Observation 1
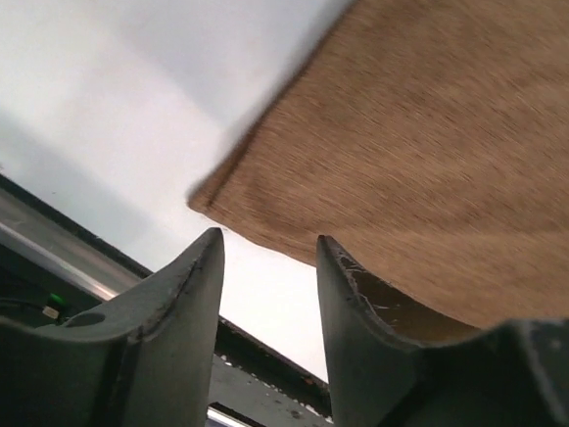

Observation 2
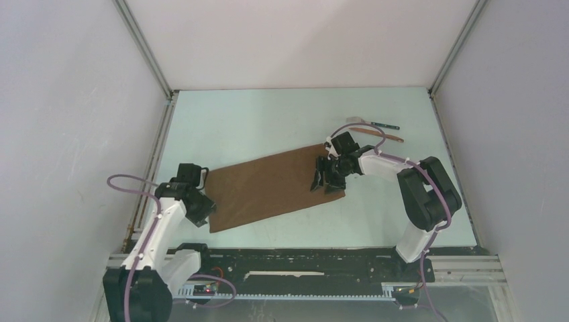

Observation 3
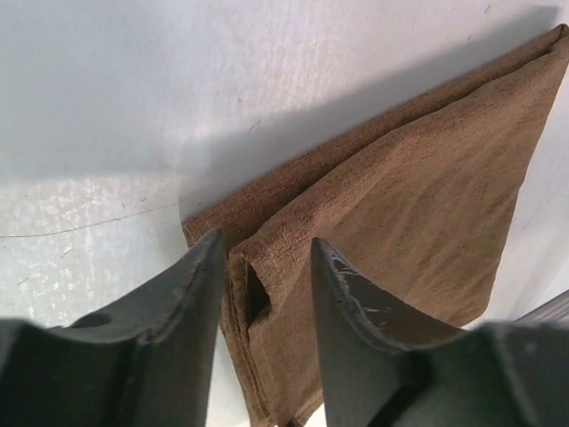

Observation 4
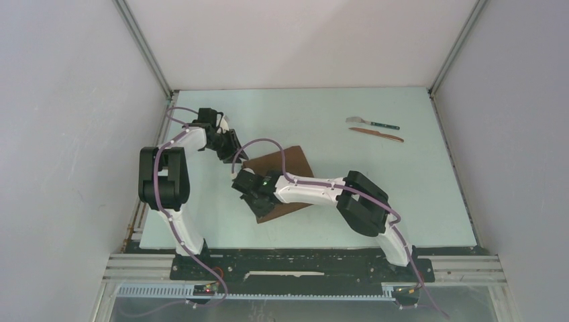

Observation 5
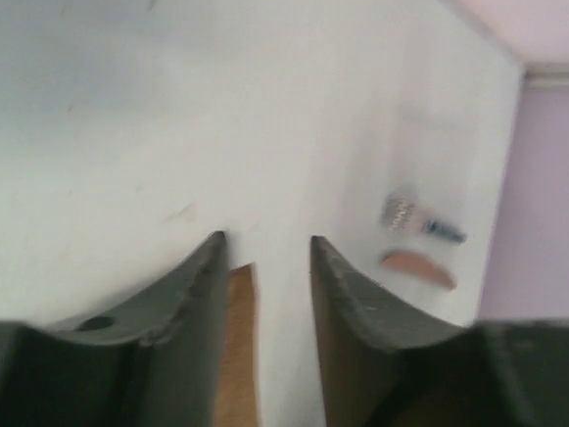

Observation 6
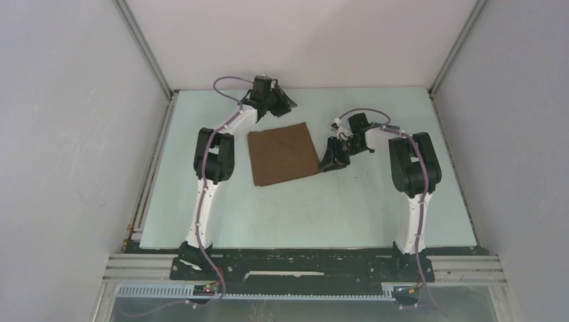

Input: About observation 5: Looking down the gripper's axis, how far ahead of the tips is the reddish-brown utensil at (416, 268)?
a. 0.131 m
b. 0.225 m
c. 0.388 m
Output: a.
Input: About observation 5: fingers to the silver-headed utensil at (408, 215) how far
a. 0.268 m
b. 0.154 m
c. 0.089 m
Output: a.
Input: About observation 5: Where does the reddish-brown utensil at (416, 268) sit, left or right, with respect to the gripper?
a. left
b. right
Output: b.
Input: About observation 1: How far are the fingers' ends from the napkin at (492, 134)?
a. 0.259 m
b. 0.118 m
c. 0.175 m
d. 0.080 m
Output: b.
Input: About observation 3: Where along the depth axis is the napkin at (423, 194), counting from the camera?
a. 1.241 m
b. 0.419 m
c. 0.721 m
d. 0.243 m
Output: d.
